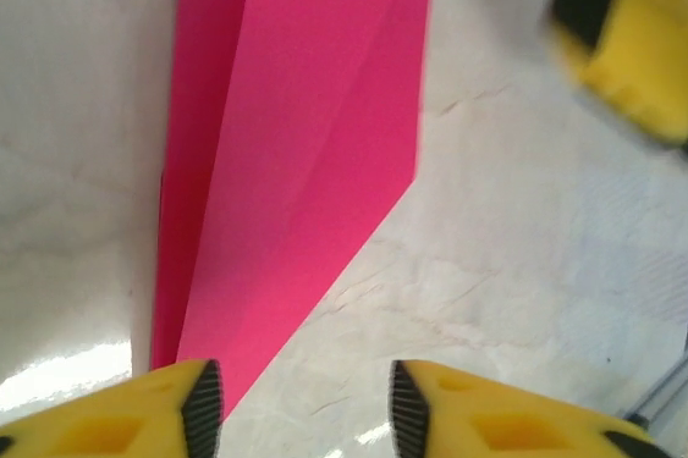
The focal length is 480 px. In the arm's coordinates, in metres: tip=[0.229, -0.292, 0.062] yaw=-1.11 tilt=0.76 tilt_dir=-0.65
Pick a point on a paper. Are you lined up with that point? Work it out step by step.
Paper: at (303, 5)
Going straight down, the gripper lands at: (190, 317)
Offset right in the image ~ 0.037 m
Offset up in the image ~ 0.084 m
Image right, in the arm's axes = (cos(yaw), sin(yaw)) = (cos(-1.11), sin(-1.11)) = (0.445, -0.896)
Image up, in the arm's axes = (-sin(yaw), cos(yaw)) = (0.896, 0.445)
Move = offset right * image right + offset up * image up = 0.037 * (0.445, -0.896) + 0.084 * (0.896, 0.445) = (0.092, 0.004) m
Target = tip + move = (0.229, -0.292) + (0.092, 0.004) = (0.321, -0.288) m
Distance to move = sqrt(0.092**2 + 0.004**2) = 0.092 m
Lined up (within 0.02 m)? 0.092 >= 0.02, so no
